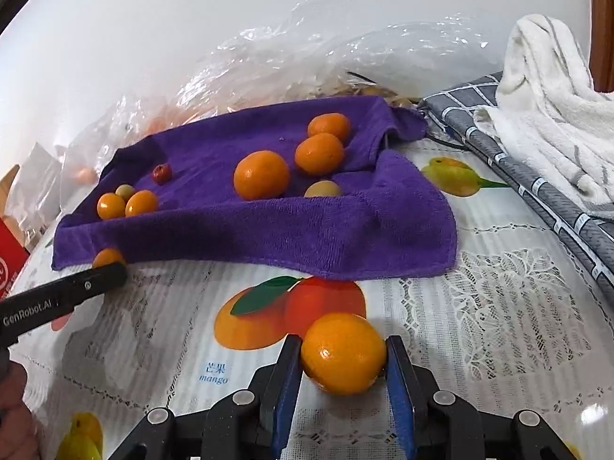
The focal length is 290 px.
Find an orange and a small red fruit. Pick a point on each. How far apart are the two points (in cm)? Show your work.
Orange: pixel (344, 353), depth: about 10.1 cm
Small red fruit: pixel (162, 172), depth: about 25.4 cm
Difference across the image: about 23.5 cm
Depth difference = 25.4 - 10.1 = 15.3 cm
Total distance = sqrt(difference across the image^2 + depth difference^2) = sqrt(23.5^2 + 15.3^2) = 28.0 cm
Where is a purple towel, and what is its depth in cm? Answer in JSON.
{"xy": [391, 225], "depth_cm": 14.6}
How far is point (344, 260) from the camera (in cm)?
15.2
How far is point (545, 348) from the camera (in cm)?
11.5
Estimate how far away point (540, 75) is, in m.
0.160
